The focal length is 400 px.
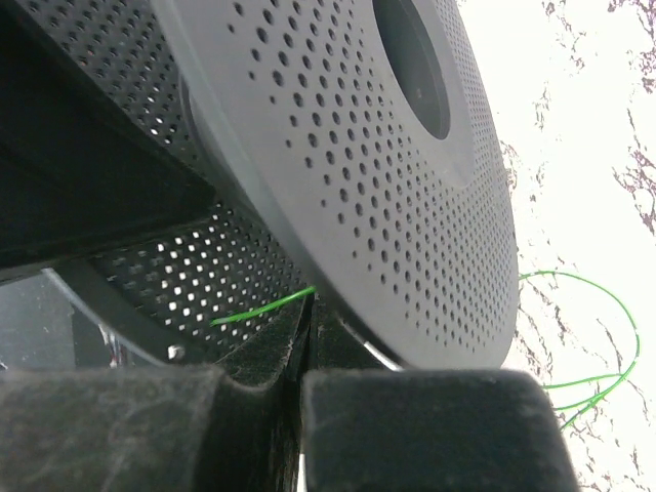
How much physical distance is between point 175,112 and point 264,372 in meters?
0.084

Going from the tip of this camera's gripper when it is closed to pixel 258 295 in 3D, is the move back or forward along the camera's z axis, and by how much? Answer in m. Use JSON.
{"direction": "back", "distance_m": 0.022}

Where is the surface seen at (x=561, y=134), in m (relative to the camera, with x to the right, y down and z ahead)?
(0.143, -0.071, 0.248)

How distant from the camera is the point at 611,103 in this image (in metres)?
0.238

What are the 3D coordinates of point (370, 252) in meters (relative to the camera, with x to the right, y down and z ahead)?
(0.007, 0.001, 0.072)

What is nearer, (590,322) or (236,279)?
(236,279)

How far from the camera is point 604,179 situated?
0.238 m

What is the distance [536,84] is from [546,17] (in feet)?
0.140

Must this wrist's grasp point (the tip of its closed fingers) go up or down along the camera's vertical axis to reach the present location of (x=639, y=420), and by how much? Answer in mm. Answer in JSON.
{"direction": "down", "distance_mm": 79}

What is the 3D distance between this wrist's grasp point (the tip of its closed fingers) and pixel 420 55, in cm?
10.1

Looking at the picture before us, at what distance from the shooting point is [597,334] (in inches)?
9.34

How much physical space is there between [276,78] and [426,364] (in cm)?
6.0

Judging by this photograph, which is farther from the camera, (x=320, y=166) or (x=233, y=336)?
(x=233, y=336)

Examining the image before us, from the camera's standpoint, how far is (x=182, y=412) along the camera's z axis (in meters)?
0.038

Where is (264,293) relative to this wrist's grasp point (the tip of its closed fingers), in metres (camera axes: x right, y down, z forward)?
(-0.015, -0.005, -0.020)

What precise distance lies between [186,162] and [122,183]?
0.089 feet

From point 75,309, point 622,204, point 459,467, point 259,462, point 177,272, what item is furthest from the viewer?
point 75,309

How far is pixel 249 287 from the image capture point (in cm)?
12.5

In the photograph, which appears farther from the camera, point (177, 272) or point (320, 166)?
point (177, 272)

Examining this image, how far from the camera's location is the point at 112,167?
94mm

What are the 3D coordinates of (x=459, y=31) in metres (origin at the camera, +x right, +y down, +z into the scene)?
(0.059, -0.100, 0.183)

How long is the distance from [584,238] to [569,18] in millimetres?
137

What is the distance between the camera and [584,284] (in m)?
0.241

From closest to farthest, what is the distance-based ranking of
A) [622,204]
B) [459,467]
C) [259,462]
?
[459,467] < [259,462] < [622,204]

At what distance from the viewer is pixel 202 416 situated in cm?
3.9

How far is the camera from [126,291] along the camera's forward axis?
0.322 ft

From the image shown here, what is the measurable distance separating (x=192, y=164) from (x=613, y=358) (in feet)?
0.830
